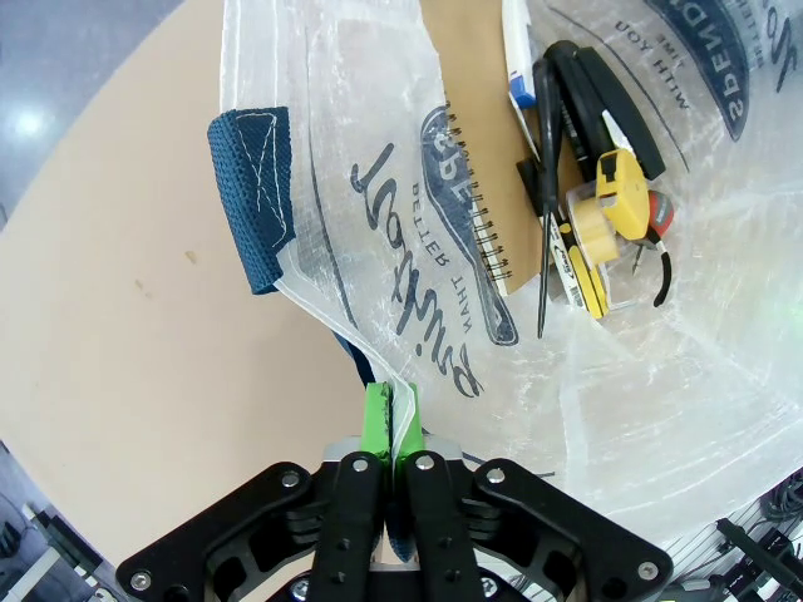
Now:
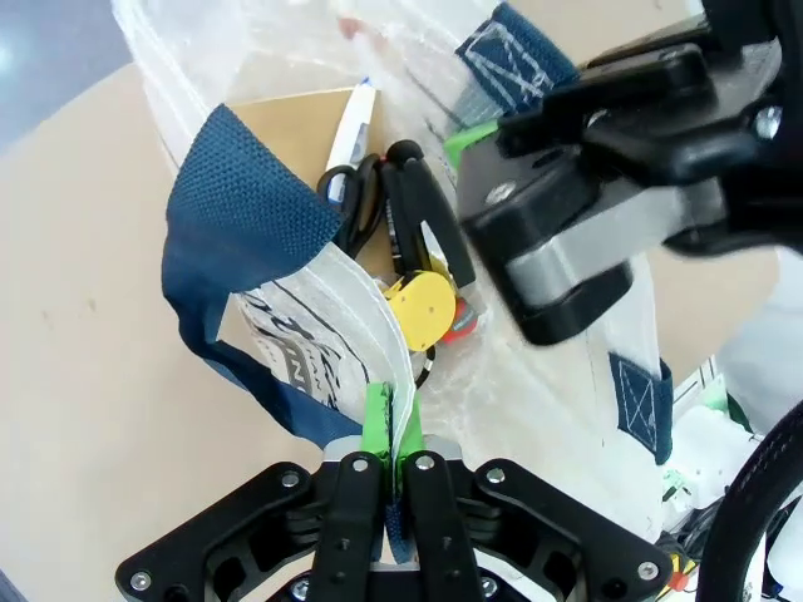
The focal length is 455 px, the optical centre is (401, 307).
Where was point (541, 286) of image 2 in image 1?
moved
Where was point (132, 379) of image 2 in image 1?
[251, 327]
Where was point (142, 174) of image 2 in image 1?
[218, 105]
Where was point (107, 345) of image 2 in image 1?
[215, 296]
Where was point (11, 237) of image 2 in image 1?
[86, 215]
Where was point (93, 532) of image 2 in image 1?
hidden
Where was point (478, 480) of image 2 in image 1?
on the gripper
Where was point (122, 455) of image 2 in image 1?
[253, 419]
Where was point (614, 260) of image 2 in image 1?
moved
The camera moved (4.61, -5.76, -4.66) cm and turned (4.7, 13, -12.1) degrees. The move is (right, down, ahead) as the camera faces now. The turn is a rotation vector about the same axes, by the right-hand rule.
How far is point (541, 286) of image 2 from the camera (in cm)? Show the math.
Match in image 1: it moved, so can't triangulate
Depth ≈ 7.0 cm
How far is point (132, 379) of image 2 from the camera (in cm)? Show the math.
Match in image 1: (251, 327)
Lens distortion: too large to triangulate
Depth ≈ 37.2 cm
